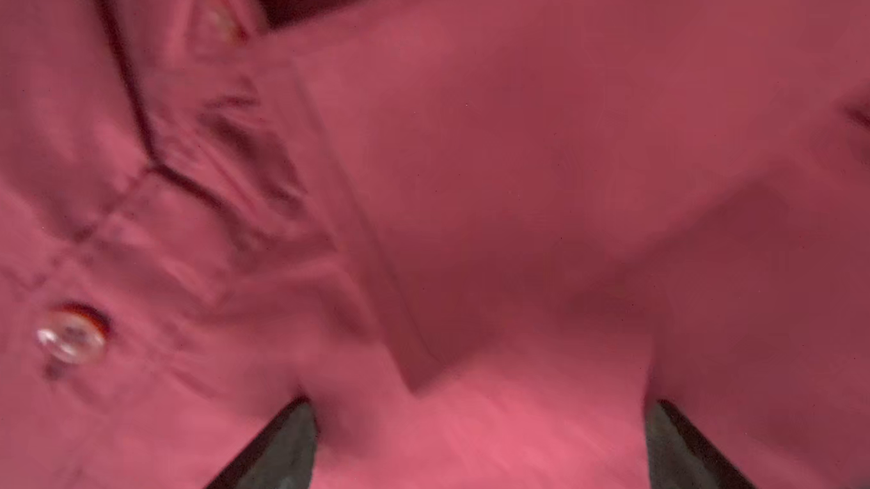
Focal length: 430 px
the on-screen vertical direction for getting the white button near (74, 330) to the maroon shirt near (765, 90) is up
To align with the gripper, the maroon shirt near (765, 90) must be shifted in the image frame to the left.
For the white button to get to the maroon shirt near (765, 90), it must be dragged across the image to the right.
